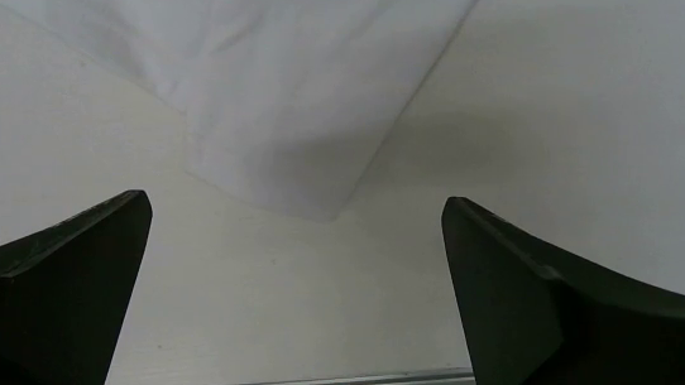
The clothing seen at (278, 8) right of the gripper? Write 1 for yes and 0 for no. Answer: 0
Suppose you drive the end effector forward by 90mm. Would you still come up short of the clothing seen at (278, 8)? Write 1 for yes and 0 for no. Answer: 1
